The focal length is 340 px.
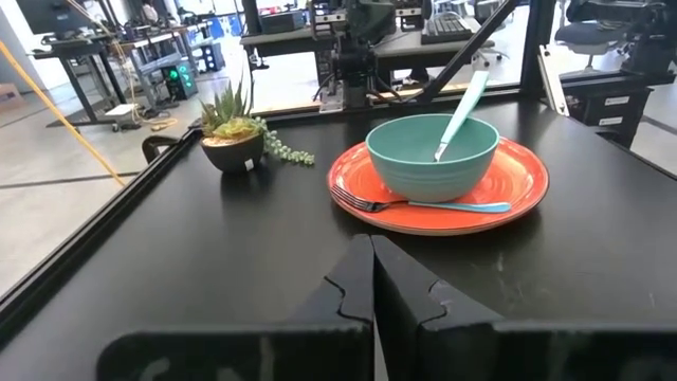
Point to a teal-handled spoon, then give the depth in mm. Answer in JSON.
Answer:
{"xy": [463, 111], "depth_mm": 439}

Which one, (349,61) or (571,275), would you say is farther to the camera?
(349,61)

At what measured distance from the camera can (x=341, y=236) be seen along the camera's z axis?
15.47 inches

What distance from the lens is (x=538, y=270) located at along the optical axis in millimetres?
311

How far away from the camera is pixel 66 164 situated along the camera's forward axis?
127.50 inches

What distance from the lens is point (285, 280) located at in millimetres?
342

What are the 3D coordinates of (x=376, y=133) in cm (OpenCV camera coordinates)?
(4.5, -7.7, 44.3)

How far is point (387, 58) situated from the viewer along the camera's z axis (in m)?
1.014

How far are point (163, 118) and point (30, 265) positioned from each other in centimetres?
269.6

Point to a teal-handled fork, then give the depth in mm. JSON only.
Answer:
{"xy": [424, 203], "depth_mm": 400}

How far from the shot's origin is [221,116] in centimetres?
56.4

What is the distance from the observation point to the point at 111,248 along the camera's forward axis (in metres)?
0.430

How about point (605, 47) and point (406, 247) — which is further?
point (605, 47)

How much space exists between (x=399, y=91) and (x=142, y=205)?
62.1cm

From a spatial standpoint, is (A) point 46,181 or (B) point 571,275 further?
(A) point 46,181

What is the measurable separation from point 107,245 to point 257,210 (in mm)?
195

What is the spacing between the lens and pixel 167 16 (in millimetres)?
4937

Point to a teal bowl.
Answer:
(433,157)

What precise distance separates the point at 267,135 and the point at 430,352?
559 millimetres

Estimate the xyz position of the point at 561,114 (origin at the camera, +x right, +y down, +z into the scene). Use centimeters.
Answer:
(39.5, -14.1, 60.9)
